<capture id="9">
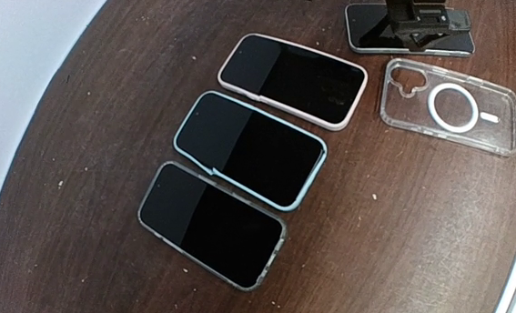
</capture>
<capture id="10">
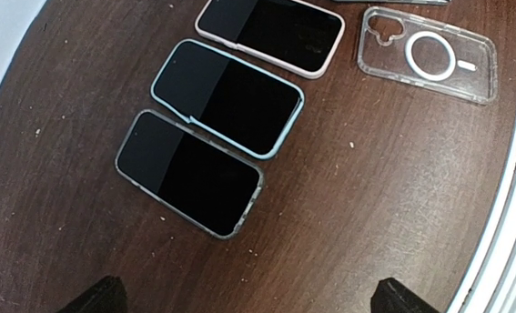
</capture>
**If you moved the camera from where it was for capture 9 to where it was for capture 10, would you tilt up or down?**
Down.

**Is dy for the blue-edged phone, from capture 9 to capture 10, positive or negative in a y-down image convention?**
Negative.

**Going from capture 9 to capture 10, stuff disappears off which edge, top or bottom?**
Top.

